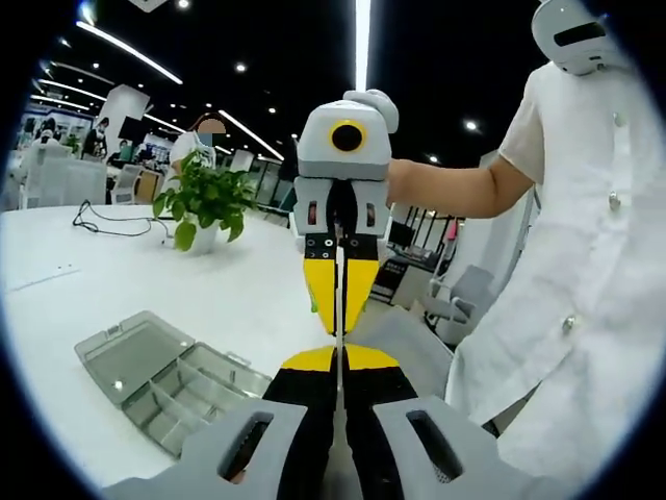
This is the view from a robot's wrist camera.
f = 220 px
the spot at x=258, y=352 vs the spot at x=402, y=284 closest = the spot at x=258, y=352
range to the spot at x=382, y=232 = 15.8 centimeters
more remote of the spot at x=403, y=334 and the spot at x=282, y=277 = the spot at x=282, y=277
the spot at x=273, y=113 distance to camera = 386.2 centimeters
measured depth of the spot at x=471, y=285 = 186.8 centimeters
